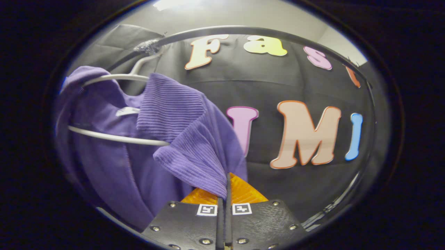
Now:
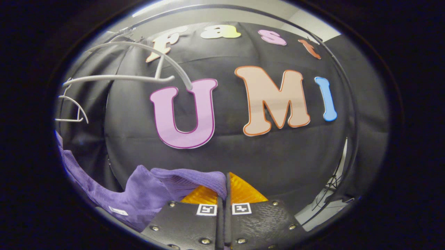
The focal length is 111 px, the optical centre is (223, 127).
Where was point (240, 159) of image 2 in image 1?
[259, 185]
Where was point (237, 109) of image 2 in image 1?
[271, 143]
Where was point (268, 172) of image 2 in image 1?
[278, 198]
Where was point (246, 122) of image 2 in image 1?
[275, 156]
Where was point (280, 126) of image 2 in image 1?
[304, 163]
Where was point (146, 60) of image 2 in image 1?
[186, 67]
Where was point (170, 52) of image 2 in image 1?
[211, 63]
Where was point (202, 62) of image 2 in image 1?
[246, 85]
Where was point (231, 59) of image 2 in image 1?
[276, 87]
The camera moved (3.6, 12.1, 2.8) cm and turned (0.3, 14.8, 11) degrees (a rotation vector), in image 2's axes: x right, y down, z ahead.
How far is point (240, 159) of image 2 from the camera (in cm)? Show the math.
In image 1: (259, 185)
Lens distortion: too large to triangulate
Estimated depth ≈ 40.1 cm
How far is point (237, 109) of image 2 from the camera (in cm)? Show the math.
In image 1: (271, 143)
Lens distortion: too large to triangulate
Estimated depth ≈ 39.6 cm
